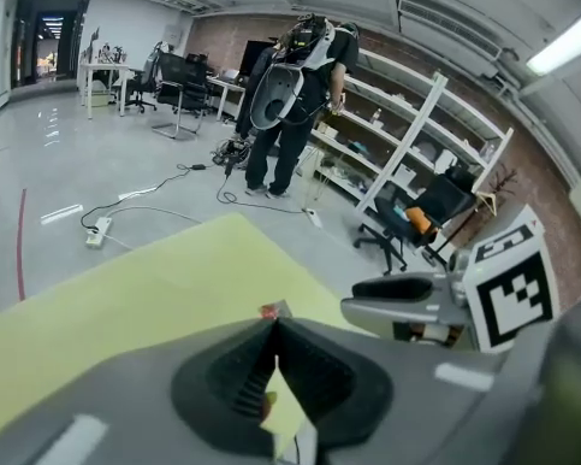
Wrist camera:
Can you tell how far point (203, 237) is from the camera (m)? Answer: 0.4 m
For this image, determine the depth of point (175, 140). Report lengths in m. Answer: 1.7 m
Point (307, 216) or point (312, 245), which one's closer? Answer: Point (312, 245)
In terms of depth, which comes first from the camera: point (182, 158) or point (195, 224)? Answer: Point (195, 224)
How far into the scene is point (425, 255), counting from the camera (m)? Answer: 2.3 m
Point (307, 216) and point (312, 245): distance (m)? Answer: 0.4 m
